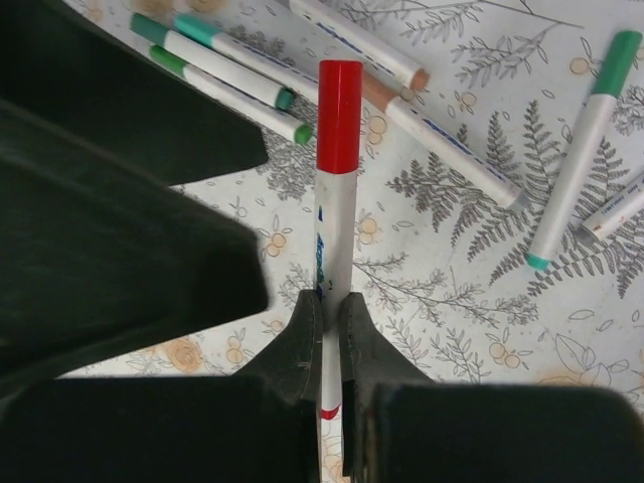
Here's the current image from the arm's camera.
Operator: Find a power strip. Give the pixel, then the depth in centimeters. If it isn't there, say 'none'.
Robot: none
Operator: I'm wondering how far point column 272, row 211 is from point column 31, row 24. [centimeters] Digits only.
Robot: 17.3
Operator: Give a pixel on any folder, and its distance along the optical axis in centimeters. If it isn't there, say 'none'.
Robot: none
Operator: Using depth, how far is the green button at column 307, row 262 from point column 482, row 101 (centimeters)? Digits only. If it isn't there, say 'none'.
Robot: none
